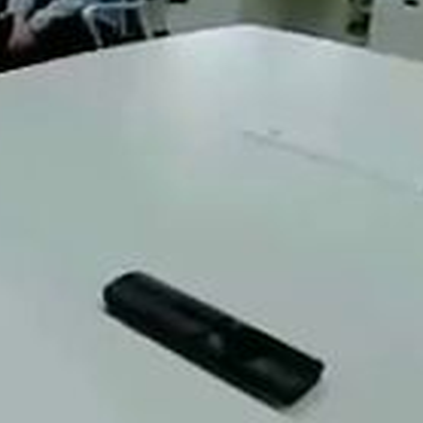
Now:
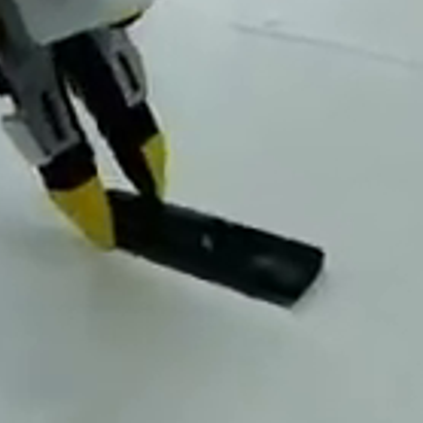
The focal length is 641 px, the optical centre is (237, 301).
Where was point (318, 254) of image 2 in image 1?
[318, 365]
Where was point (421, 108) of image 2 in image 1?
[416, 233]
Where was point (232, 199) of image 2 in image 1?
[227, 309]
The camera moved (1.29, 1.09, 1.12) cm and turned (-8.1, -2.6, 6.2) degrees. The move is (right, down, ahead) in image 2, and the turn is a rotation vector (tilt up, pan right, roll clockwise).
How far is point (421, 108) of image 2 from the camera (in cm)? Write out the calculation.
Match in image 1: (416, 233)
Lens distortion: too large to triangulate
Depth ≈ 49.5 cm
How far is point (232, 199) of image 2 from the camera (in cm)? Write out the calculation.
Match in image 1: (227, 309)
Lens distortion: small
With the camera's turn undone = (227, 309) rotated by (8.1, 2.6, -6.2) degrees = (252, 218)
Parallax in x = 252 − 232 = 20 px
Pixels from centre = 252 − 237 = 15 px
Depth = (focal length × move right − pixels from centre × move ahead) / parallax = (641 × 1.29 − 15 × 1.12) / 20 = (826.89 − 16.8) / 20 = 810.09 / 20 = 40.5 cm
